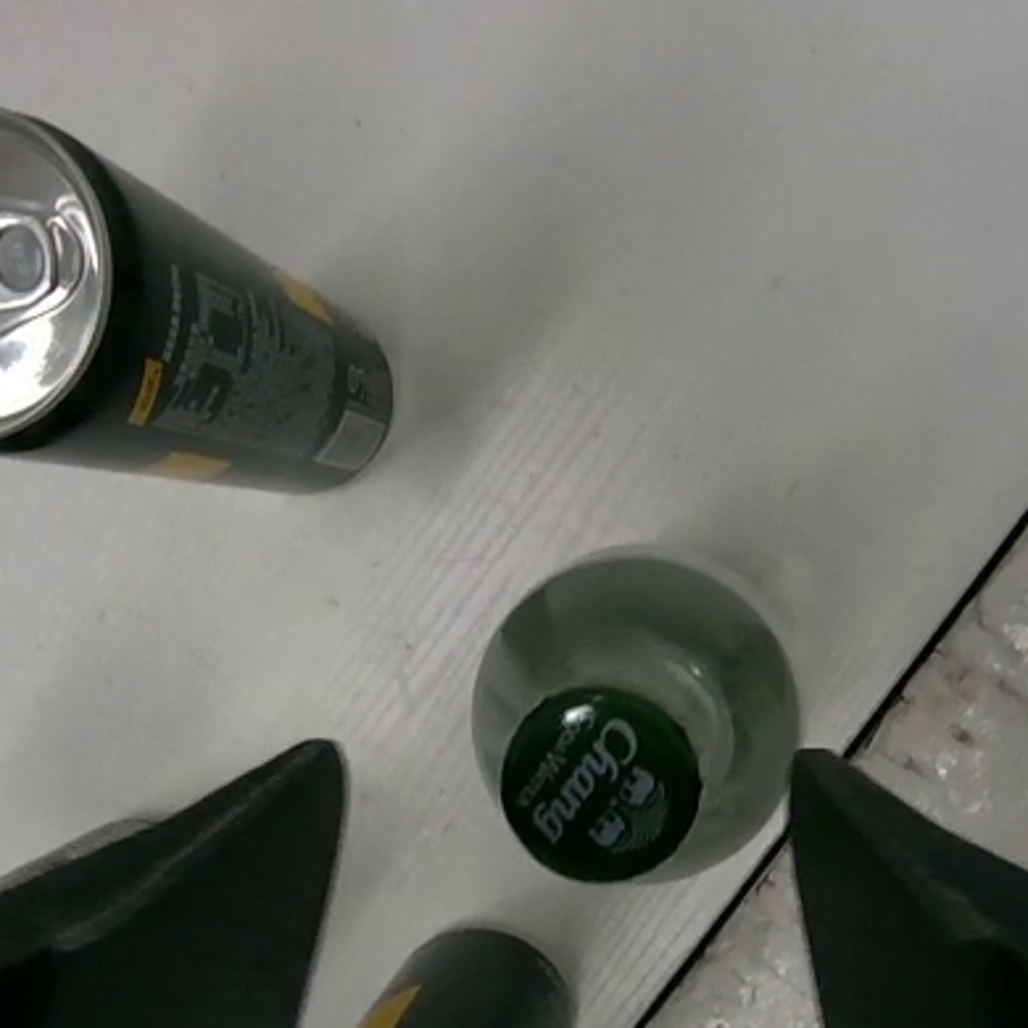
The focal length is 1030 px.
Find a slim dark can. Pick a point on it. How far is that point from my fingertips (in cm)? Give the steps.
Where the fingertips would meet: pixel (565, 766), depth ≈ 14.9 cm
Slim dark can: pixel (1, 291), depth ≈ 15.8 cm
Ahead = object depth - fingertip depth = 15.8 - 14.9 = 0.9 cm
Right of the fingertips ≈ -8.8 cm
Down from the fingertips ≈ -7.2 cm
Straight-line distance = √(ahead² + right² + down²) = √(0.9² + (-8.8)² + (-7.2)²) = 11.4 cm
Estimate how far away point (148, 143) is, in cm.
30.0
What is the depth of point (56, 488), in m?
0.313
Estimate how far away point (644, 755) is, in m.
0.139
